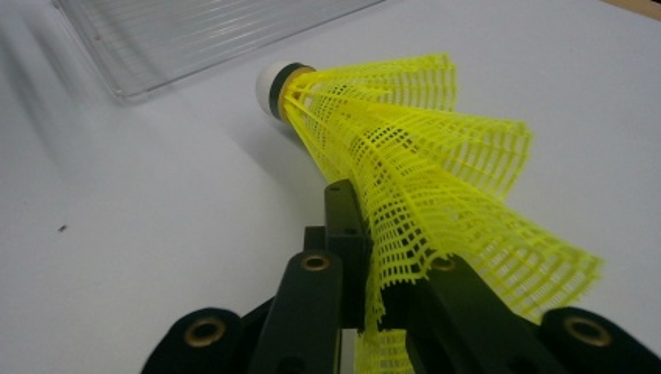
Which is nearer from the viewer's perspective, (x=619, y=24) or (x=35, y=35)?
(x=35, y=35)

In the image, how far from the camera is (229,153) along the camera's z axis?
0.160 metres

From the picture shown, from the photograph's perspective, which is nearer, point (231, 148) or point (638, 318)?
point (638, 318)

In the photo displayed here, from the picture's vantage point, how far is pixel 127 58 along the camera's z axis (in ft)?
0.662

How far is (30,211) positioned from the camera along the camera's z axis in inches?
5.42

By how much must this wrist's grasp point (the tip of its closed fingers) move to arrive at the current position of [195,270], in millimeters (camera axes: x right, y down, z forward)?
(-58, 22, 13)

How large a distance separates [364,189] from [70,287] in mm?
111

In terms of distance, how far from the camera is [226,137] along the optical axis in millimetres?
166

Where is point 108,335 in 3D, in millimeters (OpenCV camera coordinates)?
(-73, 49, 110)

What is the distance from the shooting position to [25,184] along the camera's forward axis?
0.145 m

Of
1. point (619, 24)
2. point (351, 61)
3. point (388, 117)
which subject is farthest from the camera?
point (619, 24)

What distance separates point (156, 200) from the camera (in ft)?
0.468

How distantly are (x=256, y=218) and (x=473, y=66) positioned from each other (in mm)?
164

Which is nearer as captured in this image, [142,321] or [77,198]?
[142,321]

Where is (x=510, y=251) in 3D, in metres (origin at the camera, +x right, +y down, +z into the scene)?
(0.042, 0.015, 0.078)

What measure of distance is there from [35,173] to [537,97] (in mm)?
258

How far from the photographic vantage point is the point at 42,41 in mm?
211

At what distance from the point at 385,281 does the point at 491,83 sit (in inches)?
6.89

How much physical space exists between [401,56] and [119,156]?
0.552 feet

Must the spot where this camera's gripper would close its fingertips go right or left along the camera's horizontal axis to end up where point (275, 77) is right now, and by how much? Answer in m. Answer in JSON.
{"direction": "left", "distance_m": 0.030}

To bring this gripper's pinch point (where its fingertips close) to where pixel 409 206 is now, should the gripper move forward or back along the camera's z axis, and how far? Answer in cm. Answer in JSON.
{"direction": "back", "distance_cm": 3.4}

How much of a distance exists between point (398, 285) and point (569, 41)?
0.253 m

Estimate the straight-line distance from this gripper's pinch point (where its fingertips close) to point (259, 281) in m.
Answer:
0.044

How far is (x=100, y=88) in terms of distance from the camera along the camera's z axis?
18.6 cm

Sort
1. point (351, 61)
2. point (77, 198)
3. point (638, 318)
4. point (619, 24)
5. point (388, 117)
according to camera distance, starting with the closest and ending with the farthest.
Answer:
point (388, 117), point (638, 318), point (77, 198), point (351, 61), point (619, 24)

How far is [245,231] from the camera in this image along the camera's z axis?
13.5 cm

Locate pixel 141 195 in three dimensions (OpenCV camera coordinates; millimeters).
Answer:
(-80, 3, 144)
